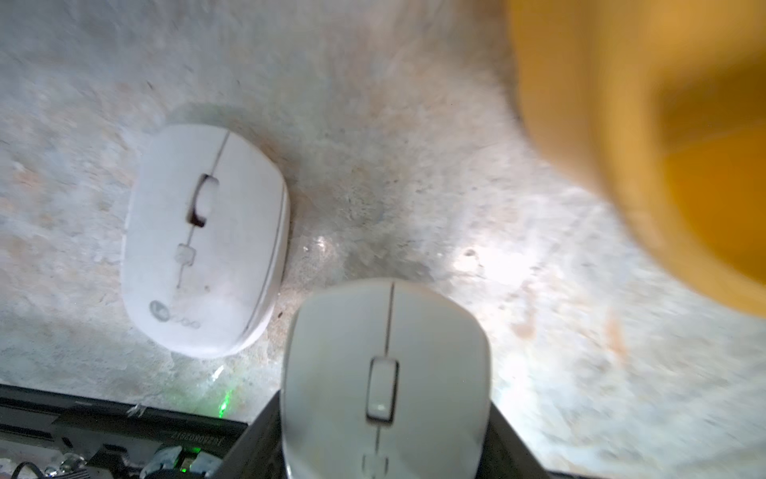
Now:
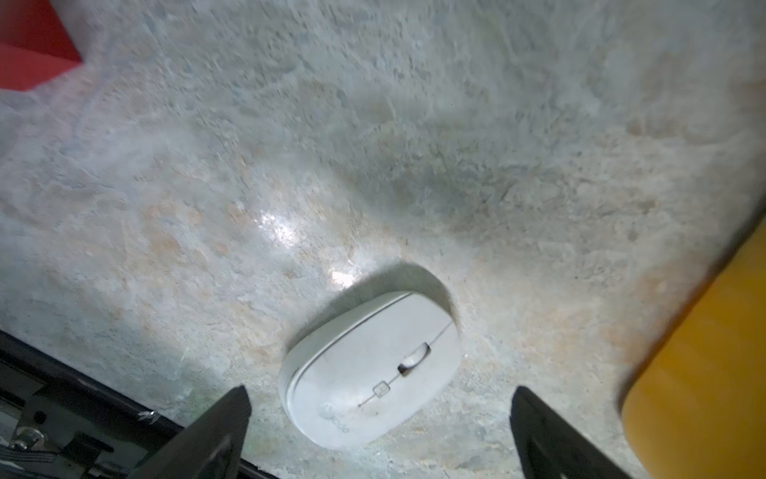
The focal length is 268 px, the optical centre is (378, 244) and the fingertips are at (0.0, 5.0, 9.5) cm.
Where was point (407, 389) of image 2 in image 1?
[218, 241]
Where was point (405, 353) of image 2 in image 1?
[185, 198]
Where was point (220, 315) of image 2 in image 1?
[99, 286]
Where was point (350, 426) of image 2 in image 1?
[194, 317]
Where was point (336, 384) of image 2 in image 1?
[144, 275]
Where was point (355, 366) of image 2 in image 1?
[146, 244]
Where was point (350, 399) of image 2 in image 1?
[164, 284]
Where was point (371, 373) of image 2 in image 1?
[164, 242]
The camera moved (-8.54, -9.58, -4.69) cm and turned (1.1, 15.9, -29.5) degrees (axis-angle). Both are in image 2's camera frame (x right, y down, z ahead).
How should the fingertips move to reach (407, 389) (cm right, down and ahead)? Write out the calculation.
Same point in image 1: (218, 241)
Lens distortion: small
With the camera's turn undone = (218, 241) rotated by (-1.1, -15.9, 29.5) degrees = (127, 127)
Parallax in x = 127 - 407 = -280 px
Pixels from centre = 127 - 378 = -251 px
Depth = (focal length * move right - pixels from centre * move ahead) / parallax = (268 * (-8.54) - (-251) * (-4.69)) / (-280) = (-2288.72 - 1177.19) / (-280) = -3465.91 / (-280) = 12.4 cm
Right of the camera ~ 1.4 cm
Down from the camera ~ 6.3 cm
Offset = (right, down, depth) - fingertips = (1.4, 6.3, 12.4) - (0.0, 5.0, 9.5) = (1.4, 1.3, 2.9) cm
Between the fingers? no
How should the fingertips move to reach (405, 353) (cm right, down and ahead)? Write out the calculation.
Same point in image 1: (185, 198)
Lens distortion: small
With the camera's turn undone = (185, 198) rotated by (-1.1, -15.9, 29.5) degrees = (113, 57)
Parallax in y = 57 - 353 = -296 px
Pixels from centre = 57 - 244 = -187 px
Depth = (focal length * move down - pixels from centre * move ahead) / parallax = (268 * (-9.58) - (-187) * (-4.69)) / (-296) = (-2567.44 - 877.03) / (-296) = -3444.47 / (-296) = 11.6 cm
Right of the camera ~ 1.2 cm
Down from the camera ~ 4.4 cm
Offset = (right, down, depth) - fingertips = (1.2, 4.4, 11.6) - (0.0, 5.0, 9.5) = (1.2, -0.6, 2.1) cm
Between the fingers? no
